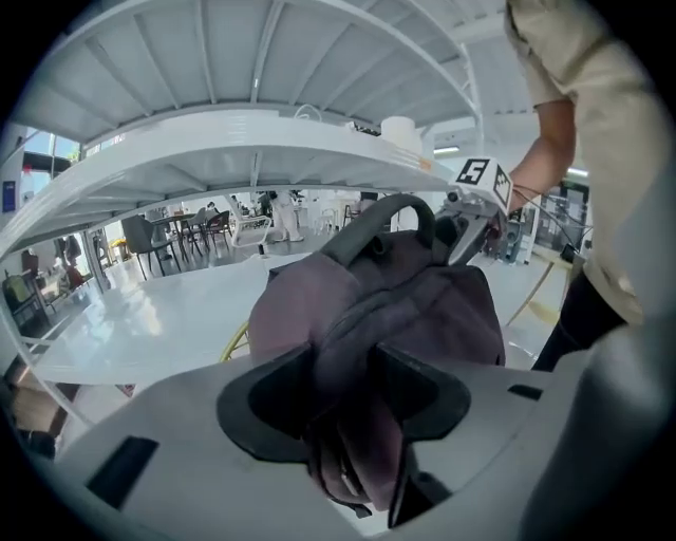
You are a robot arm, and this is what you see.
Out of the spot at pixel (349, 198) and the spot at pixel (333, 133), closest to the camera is the spot at pixel (333, 133).
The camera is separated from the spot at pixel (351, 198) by 313.9 cm.
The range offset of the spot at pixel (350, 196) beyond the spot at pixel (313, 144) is 293.2 cm.
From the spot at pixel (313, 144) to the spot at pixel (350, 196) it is 322.5 cm.
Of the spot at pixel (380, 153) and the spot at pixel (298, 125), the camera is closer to the spot at pixel (298, 125).
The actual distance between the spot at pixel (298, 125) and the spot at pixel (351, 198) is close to 321.0 cm.
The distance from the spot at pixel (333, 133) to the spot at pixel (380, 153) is 11.1 cm.
